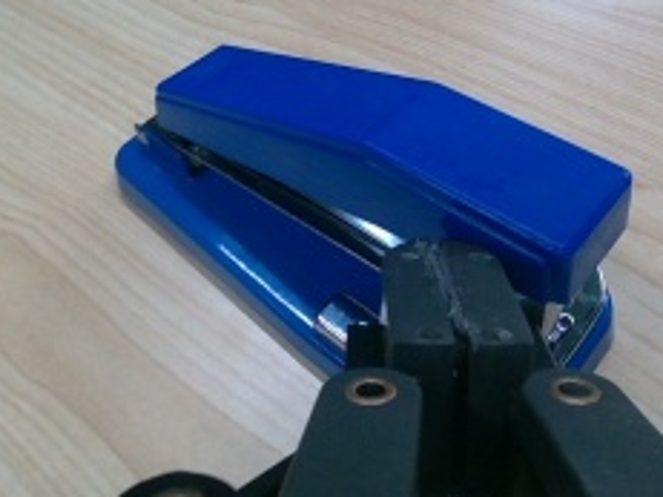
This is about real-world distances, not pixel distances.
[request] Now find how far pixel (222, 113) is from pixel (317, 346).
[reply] Close to 5.4cm.
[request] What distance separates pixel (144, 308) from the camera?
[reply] About 15.9cm.
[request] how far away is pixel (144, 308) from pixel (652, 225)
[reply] 13.3cm
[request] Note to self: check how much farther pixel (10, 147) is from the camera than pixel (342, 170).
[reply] My estimate is 9.0cm.
